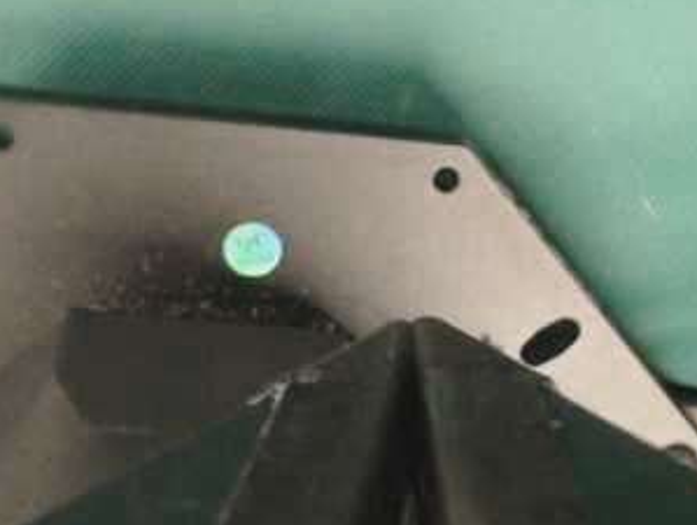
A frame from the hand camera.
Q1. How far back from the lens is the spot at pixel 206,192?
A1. 27.0 centimetres

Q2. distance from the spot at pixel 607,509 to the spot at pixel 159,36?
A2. 21.7 centimetres

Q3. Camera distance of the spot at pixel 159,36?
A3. 28.4 centimetres

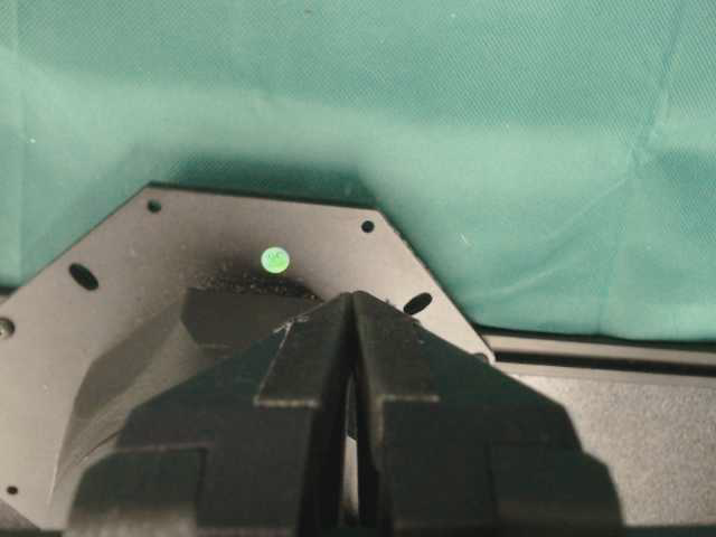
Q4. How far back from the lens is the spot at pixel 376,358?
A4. 8.9 centimetres

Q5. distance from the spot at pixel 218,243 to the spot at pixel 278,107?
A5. 5.6 centimetres

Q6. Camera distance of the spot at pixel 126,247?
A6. 26.7 centimetres

